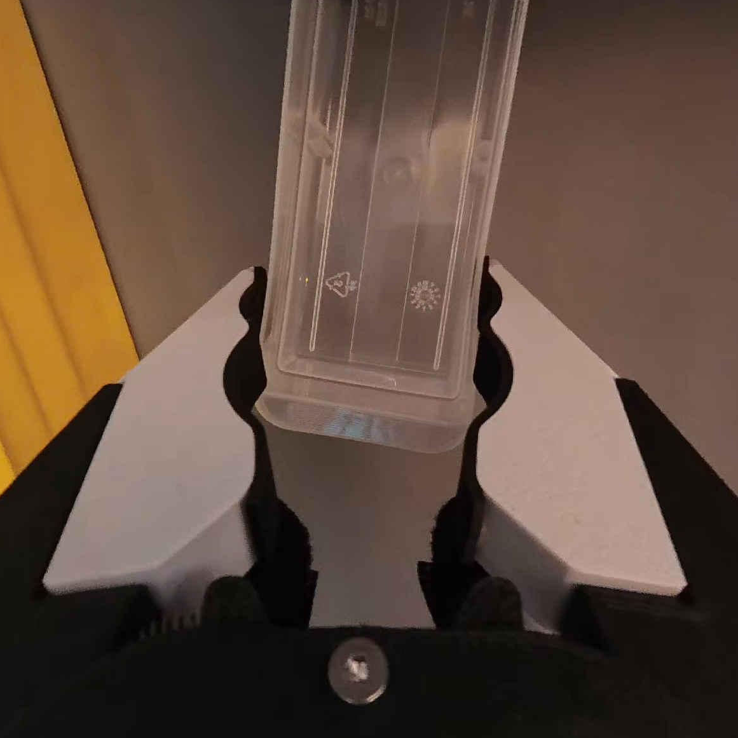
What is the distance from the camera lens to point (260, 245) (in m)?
0.240

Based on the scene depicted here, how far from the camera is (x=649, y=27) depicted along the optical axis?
0.189m

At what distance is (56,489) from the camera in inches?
2.99

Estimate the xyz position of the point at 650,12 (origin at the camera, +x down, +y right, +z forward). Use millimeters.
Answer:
(-143, 112, 187)

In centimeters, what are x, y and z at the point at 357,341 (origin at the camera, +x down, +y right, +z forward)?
(-1.0, -0.3, 15.6)

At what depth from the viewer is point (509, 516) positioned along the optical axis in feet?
0.232

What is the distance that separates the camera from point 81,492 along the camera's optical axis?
0.247 ft

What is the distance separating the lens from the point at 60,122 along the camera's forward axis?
8.87 inches

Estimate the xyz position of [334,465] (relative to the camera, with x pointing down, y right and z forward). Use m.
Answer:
(0.049, -0.019, 0.284)

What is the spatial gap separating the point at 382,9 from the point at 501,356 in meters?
0.107

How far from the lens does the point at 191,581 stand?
0.070m

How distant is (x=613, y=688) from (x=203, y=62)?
24.7 centimetres

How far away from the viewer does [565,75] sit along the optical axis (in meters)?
0.199

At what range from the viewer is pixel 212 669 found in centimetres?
5.4
